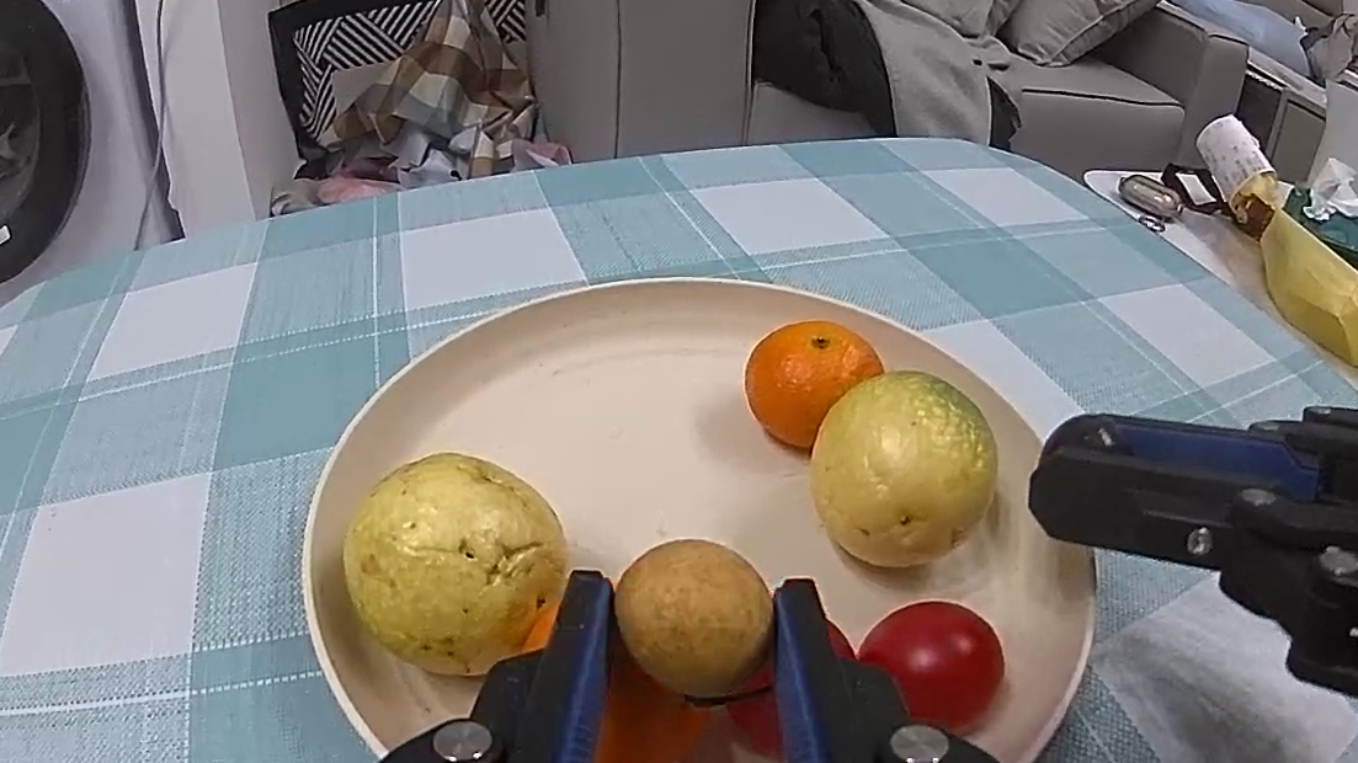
(1) Estimate the small brown round fruit at (695, 611)'s real width, not how big it looks in the image. Roughly is fine.
Solution: 25mm
(2) How far does the camera sit from the yellow bag at (1316, 288)?
[A] 664mm
[B] 455mm
Solution: [B]
(3) Taking depth into account, what's the distance between the yellow bag at (1316, 288) and the cream plate at (605, 394)?
[A] 1840mm
[B] 587mm
[C] 1039mm
[D] 332mm
Solution: [B]
